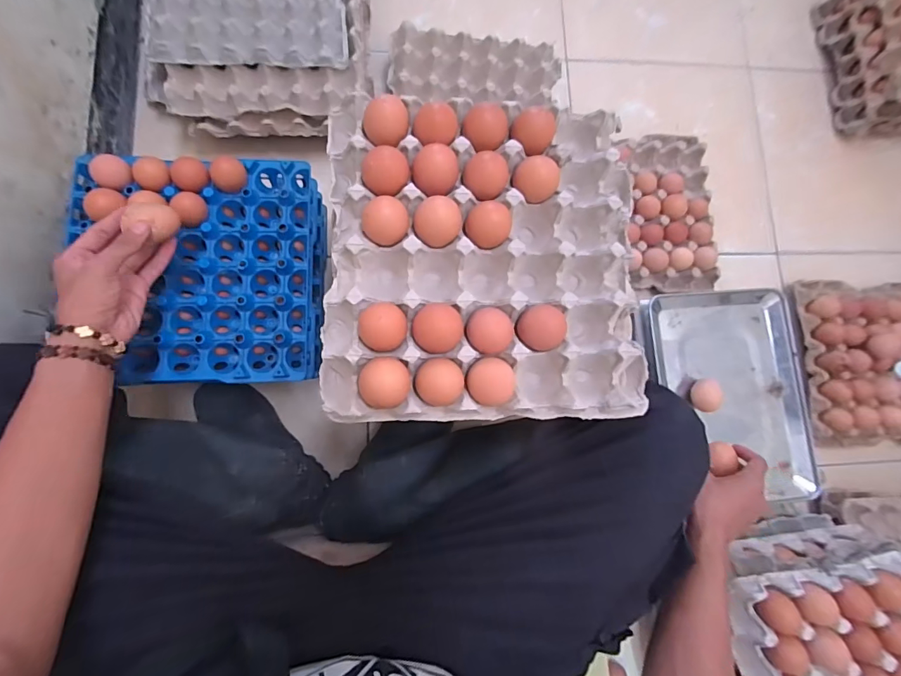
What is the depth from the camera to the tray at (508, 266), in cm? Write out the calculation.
Opposite edges: (324, 298), (634, 298)
Real size across the line of sight ≈ 29.2 cm
Size in the image = 634 − 324 = 310 px
Focal length ≈ 420 px
Depth = focal length × real size / size in the image = 420 × 29.2 / 310 = 39.6 cm
